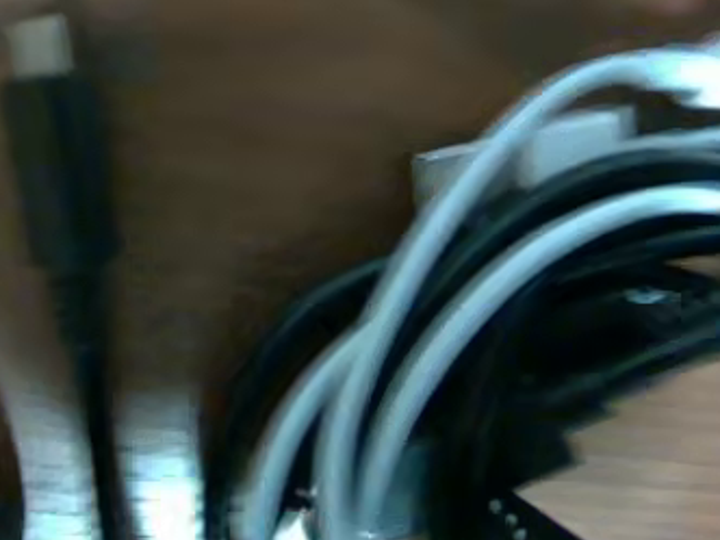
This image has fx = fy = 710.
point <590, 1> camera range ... 92 mm
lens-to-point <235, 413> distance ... 91 mm
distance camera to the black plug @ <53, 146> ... 75 mm
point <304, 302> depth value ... 90 mm
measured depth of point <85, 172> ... 78 mm
